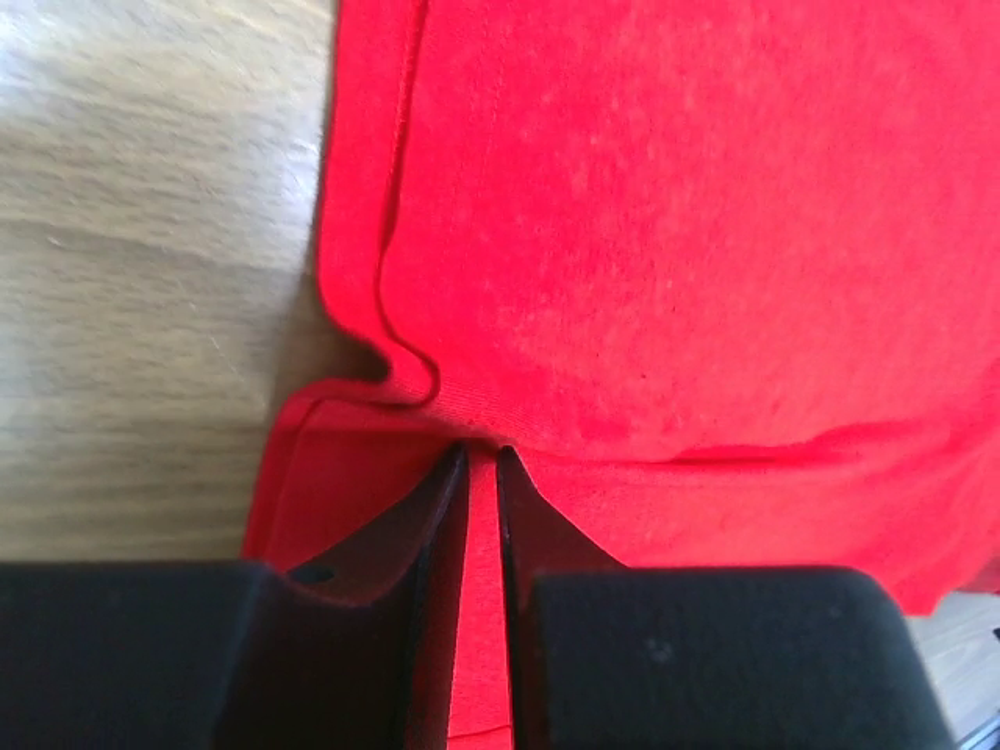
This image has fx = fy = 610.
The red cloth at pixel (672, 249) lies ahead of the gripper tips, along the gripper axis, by 0.060 m.
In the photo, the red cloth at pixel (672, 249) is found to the right of the gripper.
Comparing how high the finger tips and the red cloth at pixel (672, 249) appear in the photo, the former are lower.
